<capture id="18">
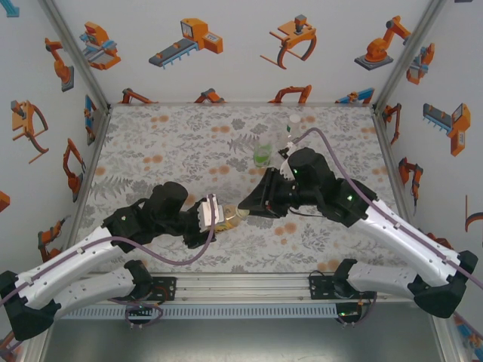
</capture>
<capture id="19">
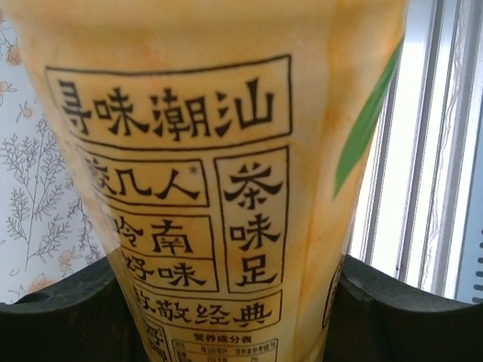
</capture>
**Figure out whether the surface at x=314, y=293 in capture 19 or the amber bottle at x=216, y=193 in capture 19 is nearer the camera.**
The amber bottle at x=216, y=193 in capture 19

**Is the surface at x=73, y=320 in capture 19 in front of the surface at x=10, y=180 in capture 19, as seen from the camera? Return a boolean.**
True

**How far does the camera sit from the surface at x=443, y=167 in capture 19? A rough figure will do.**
30 cm

